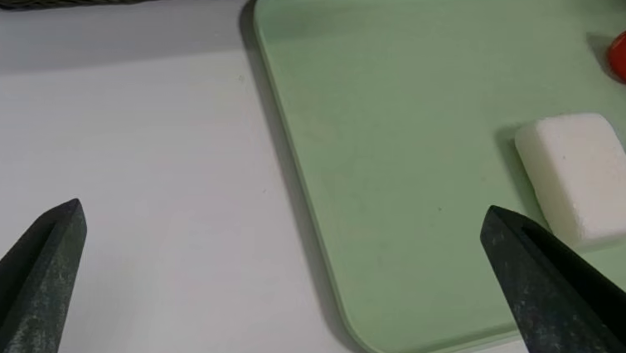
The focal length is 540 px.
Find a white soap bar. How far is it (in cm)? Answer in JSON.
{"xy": [578, 168], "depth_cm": 33.2}
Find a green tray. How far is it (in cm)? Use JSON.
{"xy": [419, 60], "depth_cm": 38.0}
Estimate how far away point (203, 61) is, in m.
0.353
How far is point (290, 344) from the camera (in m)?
0.292
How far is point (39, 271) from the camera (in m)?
0.094
